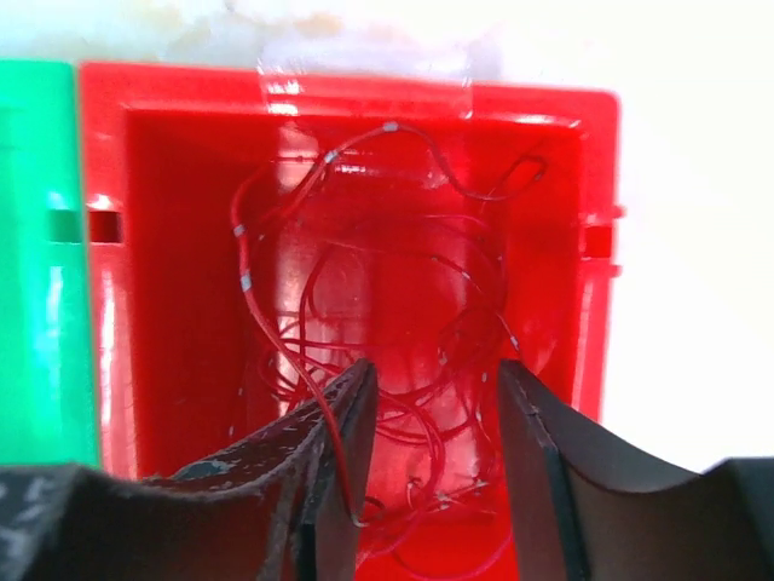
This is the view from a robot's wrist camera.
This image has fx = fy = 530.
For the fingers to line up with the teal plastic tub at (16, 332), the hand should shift 15.4 centimeters to the left.
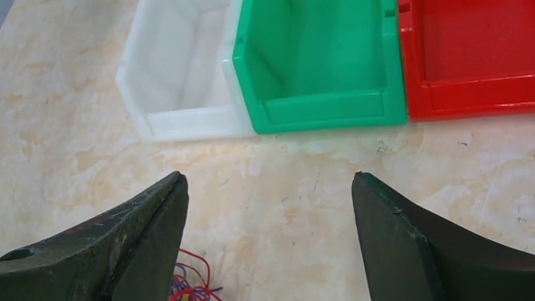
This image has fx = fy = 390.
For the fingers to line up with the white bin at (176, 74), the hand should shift 10.5 centimeters to the left.
